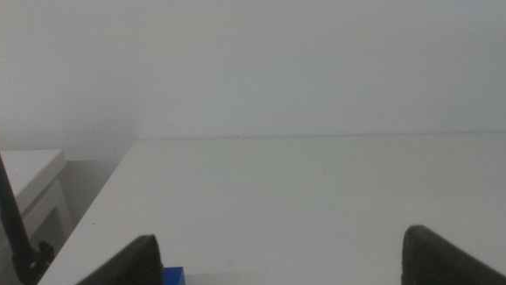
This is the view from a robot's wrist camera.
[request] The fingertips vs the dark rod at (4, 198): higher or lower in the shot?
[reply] In the shot, the fingertips appear lower than the dark rod at (4, 198).
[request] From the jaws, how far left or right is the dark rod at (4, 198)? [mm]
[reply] Taken left-right from the claw, the dark rod at (4, 198) is located 284 mm left.
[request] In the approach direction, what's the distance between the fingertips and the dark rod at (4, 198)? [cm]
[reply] Looking down the gripper's axis, the fingertips are behind the dark rod at (4, 198) by 27.5 cm.
